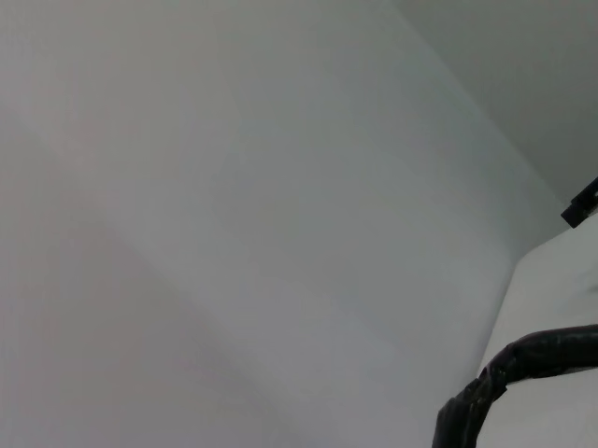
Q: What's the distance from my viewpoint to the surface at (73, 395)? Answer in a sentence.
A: The surface at (73, 395) has a depth from the camera of 35.4cm.
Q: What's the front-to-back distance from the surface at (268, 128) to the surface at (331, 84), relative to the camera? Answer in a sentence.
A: The difference in camera distance, the surface at (331, 84) minus the surface at (268, 128), is 9.0cm.
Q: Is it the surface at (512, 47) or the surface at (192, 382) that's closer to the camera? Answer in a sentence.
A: Between the surface at (192, 382) and the surface at (512, 47), the nearer to the camera turns out to be the surface at (192, 382).
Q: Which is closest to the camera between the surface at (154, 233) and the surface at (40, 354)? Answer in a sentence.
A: Depth-wise, of the surface at (154, 233) and the surface at (40, 354), the nearer is the surface at (40, 354).
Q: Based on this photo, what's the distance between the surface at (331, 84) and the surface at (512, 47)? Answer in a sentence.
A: The actual distance between the surface at (331, 84) and the surface at (512, 47) is close to 27.2cm.
